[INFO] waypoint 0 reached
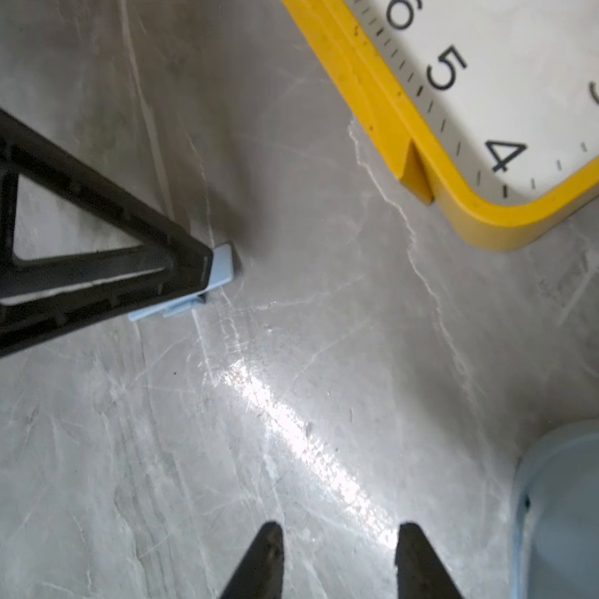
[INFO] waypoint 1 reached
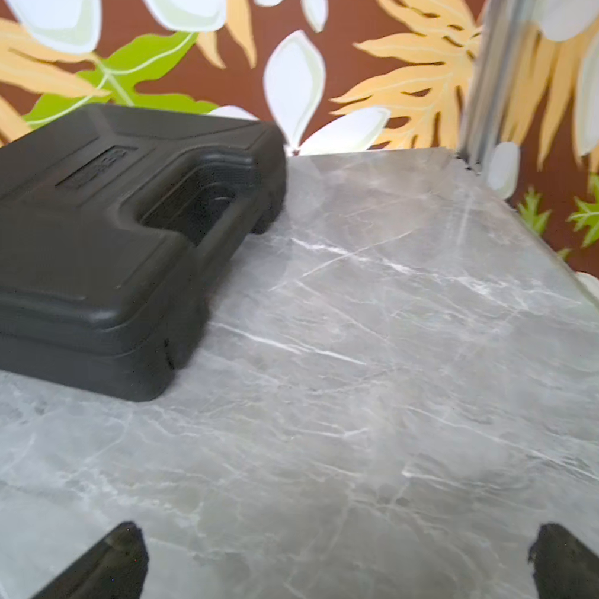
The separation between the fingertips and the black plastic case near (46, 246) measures 20.1 cm.
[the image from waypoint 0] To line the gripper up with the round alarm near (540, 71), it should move 5.4 cm to the right and 9.5 cm up.
